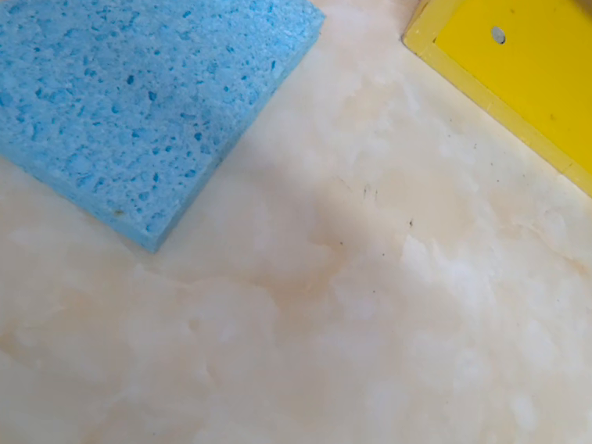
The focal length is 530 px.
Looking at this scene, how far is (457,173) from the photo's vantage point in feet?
0.825

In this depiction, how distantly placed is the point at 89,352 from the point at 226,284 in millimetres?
46

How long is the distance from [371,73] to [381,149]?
0.037 meters

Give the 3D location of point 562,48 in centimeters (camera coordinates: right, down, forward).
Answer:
(15.8, -9.8, 29.0)

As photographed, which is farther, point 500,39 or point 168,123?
point 500,39

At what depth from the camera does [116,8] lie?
0.686ft

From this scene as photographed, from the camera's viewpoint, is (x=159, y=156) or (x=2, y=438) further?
(x=159, y=156)

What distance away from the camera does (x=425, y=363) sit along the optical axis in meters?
0.213

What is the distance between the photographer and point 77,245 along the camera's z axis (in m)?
0.193

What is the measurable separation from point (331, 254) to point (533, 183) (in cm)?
12.7

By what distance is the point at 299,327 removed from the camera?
0.668 feet

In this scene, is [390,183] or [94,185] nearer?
[94,185]

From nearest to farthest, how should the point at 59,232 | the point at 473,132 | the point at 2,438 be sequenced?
the point at 2,438 → the point at 59,232 → the point at 473,132

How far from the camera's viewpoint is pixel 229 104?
21.0cm

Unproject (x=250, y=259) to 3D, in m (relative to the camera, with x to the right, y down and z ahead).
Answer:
(-0.014, 0.013, 0.207)

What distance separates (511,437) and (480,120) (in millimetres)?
151

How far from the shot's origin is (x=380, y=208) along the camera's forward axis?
0.758 ft

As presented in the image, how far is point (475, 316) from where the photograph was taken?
0.228 m

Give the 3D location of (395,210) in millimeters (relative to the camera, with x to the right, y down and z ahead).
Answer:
(45, -5, 233)

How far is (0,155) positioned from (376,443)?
154 mm

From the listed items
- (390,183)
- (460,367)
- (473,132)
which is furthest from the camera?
(473,132)

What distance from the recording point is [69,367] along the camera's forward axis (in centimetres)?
18.0

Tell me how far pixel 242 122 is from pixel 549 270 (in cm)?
16.3
